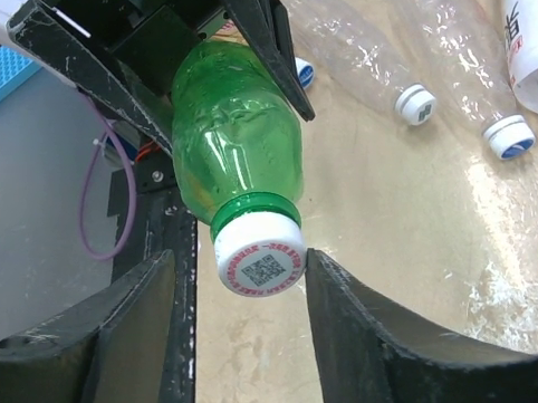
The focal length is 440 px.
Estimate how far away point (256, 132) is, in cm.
16.4
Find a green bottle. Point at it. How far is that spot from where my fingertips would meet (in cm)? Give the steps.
Where the fingertips would meet: pixel (237, 259), depth ≈ 14.9 cm
Green bottle: pixel (237, 127), depth ≈ 16.5 cm
Forward = object depth - fingertip depth = 16.5 - 14.9 = 1.6 cm
Right of the fingertips ≈ 0.0 cm
Down from the fingertips ≈ -4.7 cm
Straight-line distance = √(forward² + right² + down²) = √(1.6² + 0.0² + (-4.7)²) = 5.0 cm
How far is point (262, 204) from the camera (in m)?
0.14
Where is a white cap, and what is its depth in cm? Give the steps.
Location: (261, 252)
Edge pixels: (215, 254), (306, 254)
Span in pixels = 306 - 215 = 91 px
Actual span ≈ 2.9 cm
Depth = focal length × actual span / span in pixels = 440 × 2.9 / 91 = 14.0 cm
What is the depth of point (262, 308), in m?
0.41
